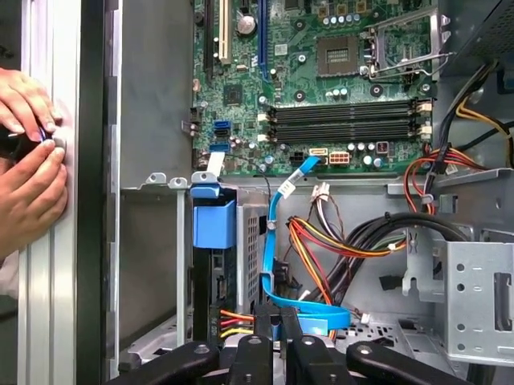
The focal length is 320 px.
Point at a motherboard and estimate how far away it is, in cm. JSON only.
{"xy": [299, 79], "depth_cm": 32.7}
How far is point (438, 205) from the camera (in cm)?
27.3
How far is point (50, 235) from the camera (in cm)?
42.5
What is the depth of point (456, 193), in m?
0.24
